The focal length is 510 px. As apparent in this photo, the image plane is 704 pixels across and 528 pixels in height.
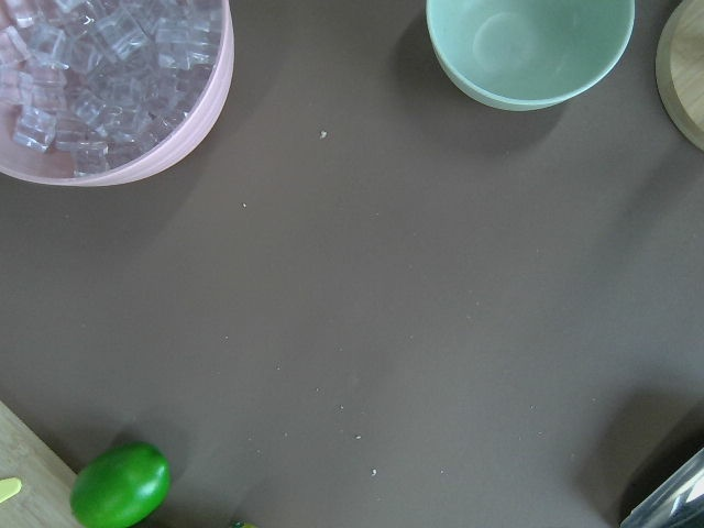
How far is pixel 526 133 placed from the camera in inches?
15.14

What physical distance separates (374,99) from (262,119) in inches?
3.51

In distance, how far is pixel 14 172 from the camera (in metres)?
0.314

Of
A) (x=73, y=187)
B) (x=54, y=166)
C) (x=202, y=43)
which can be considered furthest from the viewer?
(x=73, y=187)

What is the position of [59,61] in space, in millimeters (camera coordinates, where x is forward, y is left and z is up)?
(362, 210, 144)

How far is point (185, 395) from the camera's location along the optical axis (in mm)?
387

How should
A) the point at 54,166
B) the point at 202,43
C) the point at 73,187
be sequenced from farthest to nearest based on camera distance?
the point at 73,187
the point at 54,166
the point at 202,43

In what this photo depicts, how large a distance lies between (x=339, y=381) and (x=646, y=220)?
255mm

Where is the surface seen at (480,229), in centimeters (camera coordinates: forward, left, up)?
(38.1, -9.5, 2.5)

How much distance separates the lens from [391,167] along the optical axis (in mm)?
390

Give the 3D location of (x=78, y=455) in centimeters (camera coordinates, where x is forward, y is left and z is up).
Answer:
(38.8, 21.0, -14.8)

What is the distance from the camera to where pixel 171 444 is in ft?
1.261

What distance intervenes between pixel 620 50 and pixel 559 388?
233 millimetres

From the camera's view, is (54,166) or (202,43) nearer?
(202,43)

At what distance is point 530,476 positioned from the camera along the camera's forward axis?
364 millimetres

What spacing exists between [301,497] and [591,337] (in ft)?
0.793

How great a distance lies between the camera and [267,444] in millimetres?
379

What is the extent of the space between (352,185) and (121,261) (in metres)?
0.190

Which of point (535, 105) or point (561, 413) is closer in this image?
point (535, 105)

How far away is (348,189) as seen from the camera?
391 mm

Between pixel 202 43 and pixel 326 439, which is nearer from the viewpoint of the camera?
pixel 202 43

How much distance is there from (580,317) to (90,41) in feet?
1.318

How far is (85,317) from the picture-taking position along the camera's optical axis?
397 mm
